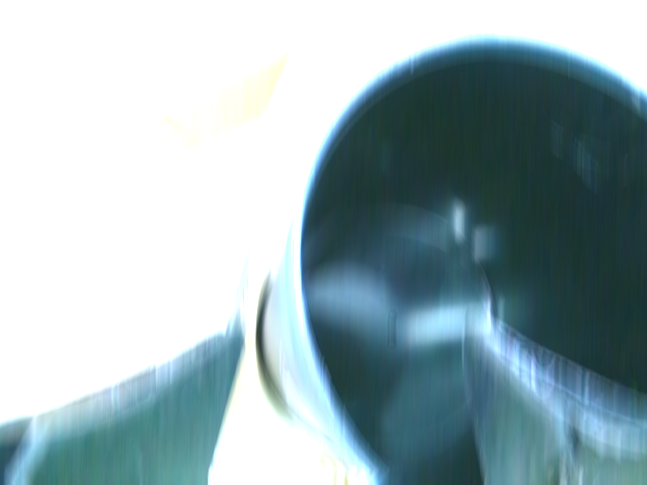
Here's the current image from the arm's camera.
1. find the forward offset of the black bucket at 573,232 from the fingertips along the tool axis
128 mm
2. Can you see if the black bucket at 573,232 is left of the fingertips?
Nope
